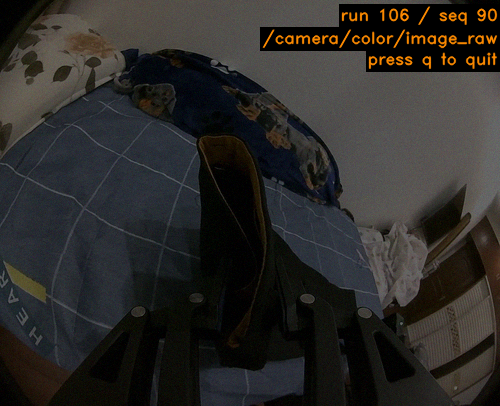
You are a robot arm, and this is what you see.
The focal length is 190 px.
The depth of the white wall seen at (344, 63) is 427 millimeters.
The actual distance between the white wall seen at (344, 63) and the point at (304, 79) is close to 159 millimeters.
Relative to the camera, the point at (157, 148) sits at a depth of 321 millimeters.
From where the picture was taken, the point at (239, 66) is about 450 millimeters away.
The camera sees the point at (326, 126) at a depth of 616 millimeters.
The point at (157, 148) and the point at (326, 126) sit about 574 millimeters from each other.
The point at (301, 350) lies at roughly 257 millimeters from the camera.
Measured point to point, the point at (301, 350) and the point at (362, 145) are 765 millimeters apart.
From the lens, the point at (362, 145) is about 671 millimeters away.
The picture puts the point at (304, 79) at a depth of 486 millimeters.
